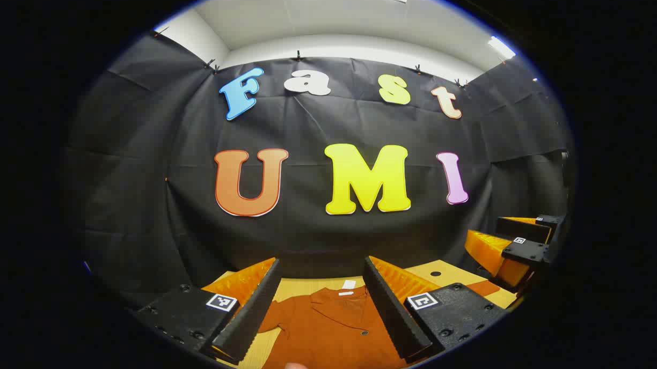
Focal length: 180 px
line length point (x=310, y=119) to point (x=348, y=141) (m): 0.189
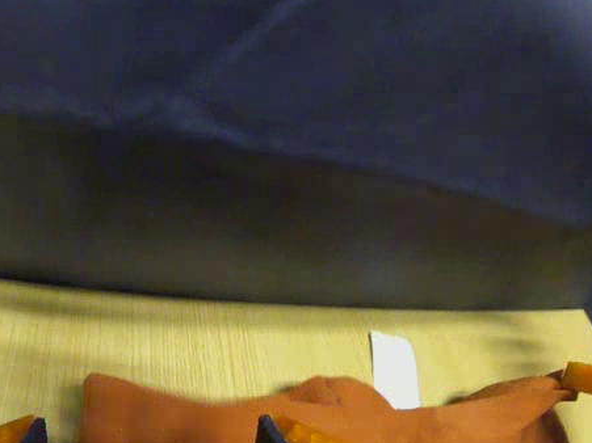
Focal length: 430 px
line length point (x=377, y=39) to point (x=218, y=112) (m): 0.073
